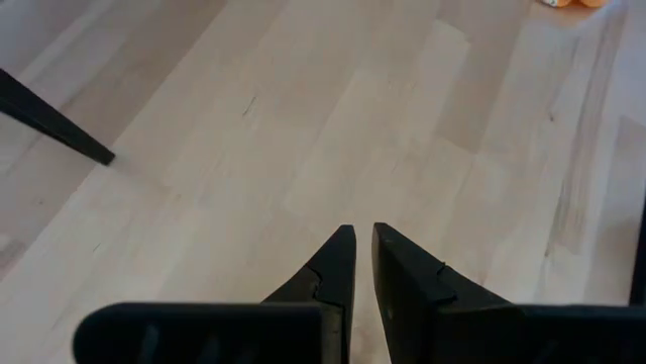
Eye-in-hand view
[request] How much distance separates the camera from point (200, 86)?
[reply] 28.8 cm
[request] Is it point (605, 194) or point (169, 71) that's closer to the camera?
[reply] point (169, 71)
[request] What's the range from the camera to point (556, 170)?
[reply] 32.8 cm
[request] Estimate, in the real 3D scene, the distance from point (210, 147) to point (169, 71).
[reply] 8.1 cm
[request] Measure point (42, 139) to point (219, 34), straight line.
[reply] 16.9 cm
